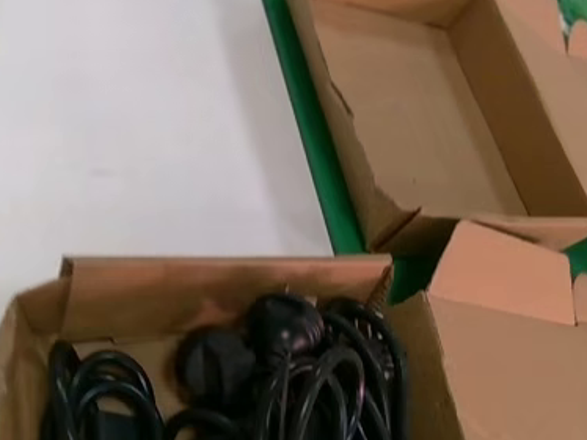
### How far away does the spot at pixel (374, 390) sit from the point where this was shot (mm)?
297 mm

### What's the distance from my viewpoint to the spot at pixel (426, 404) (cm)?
32.5 cm

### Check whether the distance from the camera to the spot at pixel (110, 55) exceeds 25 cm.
yep

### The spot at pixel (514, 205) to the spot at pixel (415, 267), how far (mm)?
140 mm

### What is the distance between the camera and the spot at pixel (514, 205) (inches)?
19.9 in

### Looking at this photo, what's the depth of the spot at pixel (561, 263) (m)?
0.430 m

